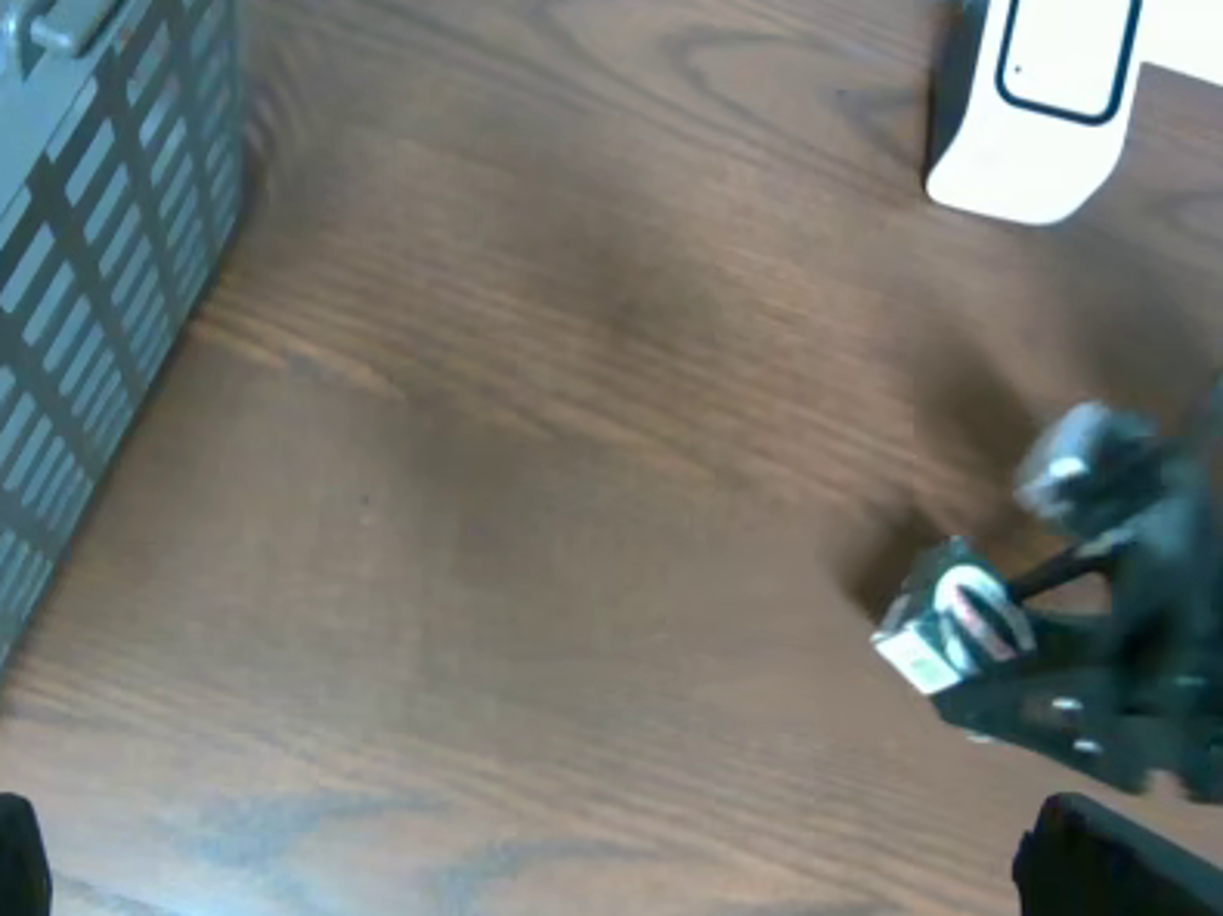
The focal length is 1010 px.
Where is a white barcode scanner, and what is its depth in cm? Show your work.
Location: (1044, 51)
Endpoints: (944, 65), (1128, 104)
Apparent span = √((1128 - 944)² + (104 - 65)²) = 188 px
Real span ≈ 9.8 cm
Depth = focal length × real span / apparent span = 1010 × 9.8 / 188 = 52.6 cm
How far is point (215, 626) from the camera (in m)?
0.468
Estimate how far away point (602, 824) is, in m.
0.468
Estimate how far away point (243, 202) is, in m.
0.522
